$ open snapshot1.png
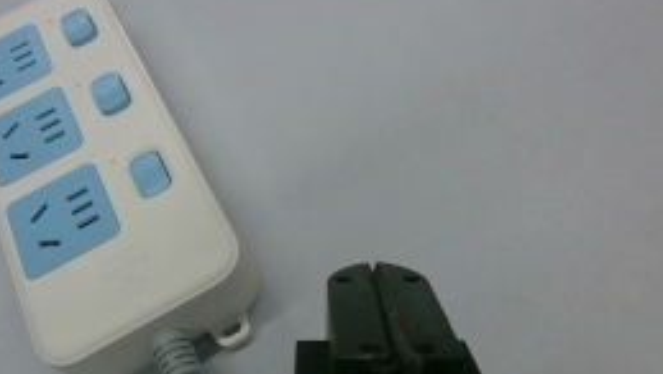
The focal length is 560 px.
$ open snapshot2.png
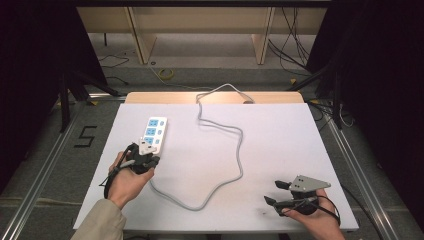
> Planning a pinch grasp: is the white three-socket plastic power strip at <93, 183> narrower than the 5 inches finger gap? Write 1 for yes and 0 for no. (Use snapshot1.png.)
1
